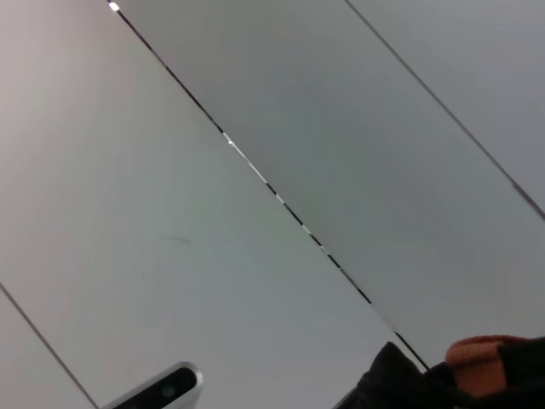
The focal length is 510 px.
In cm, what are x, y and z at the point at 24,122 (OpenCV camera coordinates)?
(-38.2, -12.6, 78.4)

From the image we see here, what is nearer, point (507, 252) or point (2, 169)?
point (507, 252)

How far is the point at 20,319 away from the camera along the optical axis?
715 millimetres

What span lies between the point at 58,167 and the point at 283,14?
16.53 inches

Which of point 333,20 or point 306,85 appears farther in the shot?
point 306,85

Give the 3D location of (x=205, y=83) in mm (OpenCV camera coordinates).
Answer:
(-111, -187, 792)

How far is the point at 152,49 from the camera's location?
2.813ft

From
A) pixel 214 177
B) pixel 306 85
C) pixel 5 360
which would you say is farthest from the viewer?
pixel 214 177

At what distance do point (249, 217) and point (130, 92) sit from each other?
0.910 ft

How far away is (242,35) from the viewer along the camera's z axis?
2.146 ft

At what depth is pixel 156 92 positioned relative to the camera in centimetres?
84.1

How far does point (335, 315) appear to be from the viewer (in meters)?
0.815

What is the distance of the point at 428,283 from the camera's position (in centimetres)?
68.7

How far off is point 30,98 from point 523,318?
74.8 centimetres

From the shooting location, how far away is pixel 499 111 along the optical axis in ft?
1.491

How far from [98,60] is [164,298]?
0.395 meters

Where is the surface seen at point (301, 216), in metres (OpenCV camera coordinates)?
(0.037, 0.016, 0.825)

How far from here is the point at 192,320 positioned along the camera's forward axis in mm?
764

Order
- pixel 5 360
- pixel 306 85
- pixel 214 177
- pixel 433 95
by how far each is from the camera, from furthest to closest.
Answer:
pixel 214 177 → pixel 5 360 → pixel 306 85 → pixel 433 95

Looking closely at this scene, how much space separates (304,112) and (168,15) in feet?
0.874

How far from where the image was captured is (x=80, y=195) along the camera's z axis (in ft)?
2.543

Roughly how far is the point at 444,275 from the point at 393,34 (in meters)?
0.316
